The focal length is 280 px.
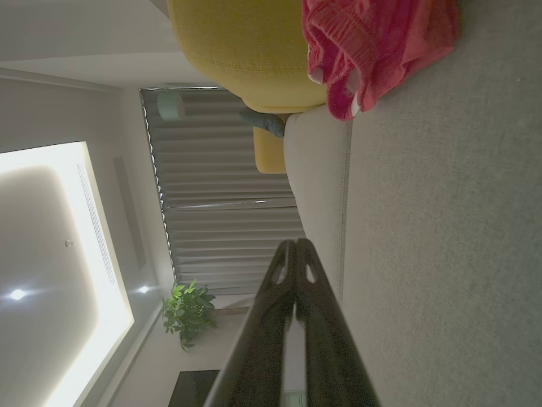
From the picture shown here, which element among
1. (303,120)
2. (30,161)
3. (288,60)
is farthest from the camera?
(30,161)

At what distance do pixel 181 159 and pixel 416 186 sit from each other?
13.020ft

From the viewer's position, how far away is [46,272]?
2364 millimetres

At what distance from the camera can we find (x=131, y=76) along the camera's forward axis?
269.8 cm

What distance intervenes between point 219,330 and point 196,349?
0.39m

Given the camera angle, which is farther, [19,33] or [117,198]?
[117,198]

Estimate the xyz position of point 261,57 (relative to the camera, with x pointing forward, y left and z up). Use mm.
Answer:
(501, 16, 251)

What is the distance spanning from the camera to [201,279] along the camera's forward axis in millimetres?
4386

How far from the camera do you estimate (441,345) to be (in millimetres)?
170

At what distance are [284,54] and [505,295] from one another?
48.7cm

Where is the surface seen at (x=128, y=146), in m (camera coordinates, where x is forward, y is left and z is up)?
(3.818, 1.848, 0.731)

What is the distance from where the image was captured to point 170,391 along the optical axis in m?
2.76

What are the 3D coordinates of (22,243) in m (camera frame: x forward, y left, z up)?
(2.190, 1.893, -0.305)

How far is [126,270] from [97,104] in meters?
1.96

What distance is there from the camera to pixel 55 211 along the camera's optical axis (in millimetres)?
2526

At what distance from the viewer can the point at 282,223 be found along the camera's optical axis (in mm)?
4127

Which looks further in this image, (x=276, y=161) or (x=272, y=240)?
(x=272, y=240)

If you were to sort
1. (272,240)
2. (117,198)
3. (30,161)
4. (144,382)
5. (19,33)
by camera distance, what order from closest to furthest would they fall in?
(19,33), (30,161), (144,382), (117,198), (272,240)

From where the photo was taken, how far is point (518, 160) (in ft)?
0.39

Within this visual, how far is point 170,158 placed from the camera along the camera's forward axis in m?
3.90

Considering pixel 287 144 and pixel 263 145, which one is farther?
pixel 263 145

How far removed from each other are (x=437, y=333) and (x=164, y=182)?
4.15 m

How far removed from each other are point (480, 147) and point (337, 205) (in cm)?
50.6
